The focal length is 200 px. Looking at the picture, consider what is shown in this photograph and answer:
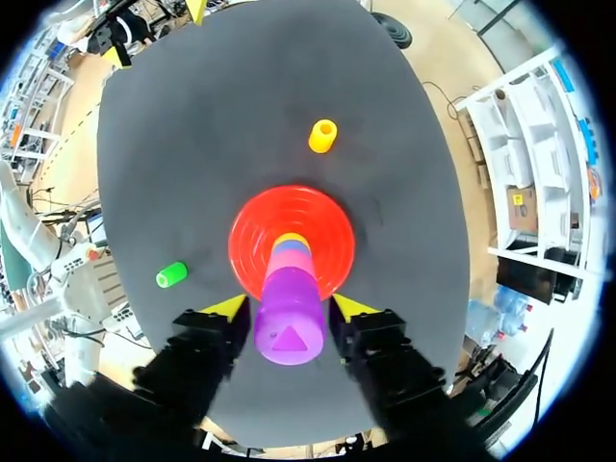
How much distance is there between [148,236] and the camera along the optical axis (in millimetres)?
279

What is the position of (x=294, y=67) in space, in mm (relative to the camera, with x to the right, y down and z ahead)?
(-4, -256, 259)

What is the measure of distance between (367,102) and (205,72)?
0.28 metres

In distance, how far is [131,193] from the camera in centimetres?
27.4

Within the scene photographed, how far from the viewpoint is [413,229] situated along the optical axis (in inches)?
10.85

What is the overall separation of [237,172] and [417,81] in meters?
0.36

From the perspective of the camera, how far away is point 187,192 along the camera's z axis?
275mm

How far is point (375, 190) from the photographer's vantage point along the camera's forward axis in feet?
0.89

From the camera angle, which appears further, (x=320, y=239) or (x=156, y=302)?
(x=156, y=302)

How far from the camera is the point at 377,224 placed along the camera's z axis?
0.905ft

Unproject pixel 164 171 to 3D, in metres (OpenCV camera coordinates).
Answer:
(-0.215, -0.086, 0.272)

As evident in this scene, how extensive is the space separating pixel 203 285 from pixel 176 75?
1.283 feet

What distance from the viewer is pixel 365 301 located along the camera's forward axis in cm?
28.4

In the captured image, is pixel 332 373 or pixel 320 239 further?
pixel 332 373

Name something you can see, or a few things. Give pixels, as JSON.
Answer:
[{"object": "purple cylinder", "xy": [286, 312]}]

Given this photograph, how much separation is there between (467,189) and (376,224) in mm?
1241

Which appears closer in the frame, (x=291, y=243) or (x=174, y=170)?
(x=291, y=243)

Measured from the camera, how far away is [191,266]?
28.1 centimetres
